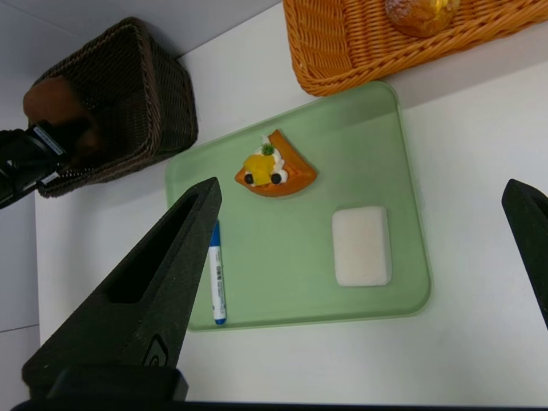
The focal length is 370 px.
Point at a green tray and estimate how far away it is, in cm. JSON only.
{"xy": [283, 290], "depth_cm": 47.6}
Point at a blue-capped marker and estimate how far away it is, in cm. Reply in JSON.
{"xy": [222, 309], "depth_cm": 50.9}
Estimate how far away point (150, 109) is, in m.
0.471
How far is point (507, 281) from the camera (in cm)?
35.9
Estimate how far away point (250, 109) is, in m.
0.525
